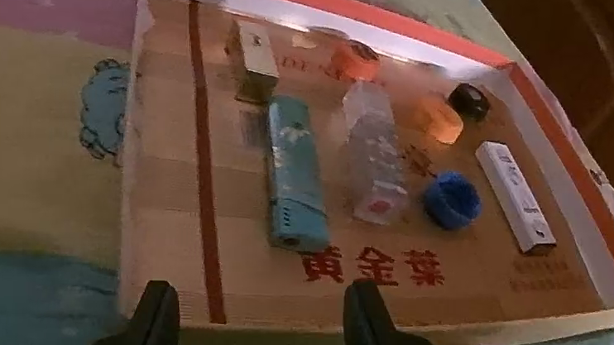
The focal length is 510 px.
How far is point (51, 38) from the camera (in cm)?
24.0
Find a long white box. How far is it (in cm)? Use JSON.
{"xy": [515, 197], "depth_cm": 27.7}
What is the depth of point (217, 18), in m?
0.305
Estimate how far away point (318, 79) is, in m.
0.299
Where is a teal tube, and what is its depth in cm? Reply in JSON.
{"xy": [294, 176], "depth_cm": 21.8}
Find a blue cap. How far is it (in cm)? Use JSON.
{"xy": [451, 201], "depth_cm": 25.2}
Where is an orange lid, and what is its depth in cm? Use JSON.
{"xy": [352, 62], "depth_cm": 31.3}
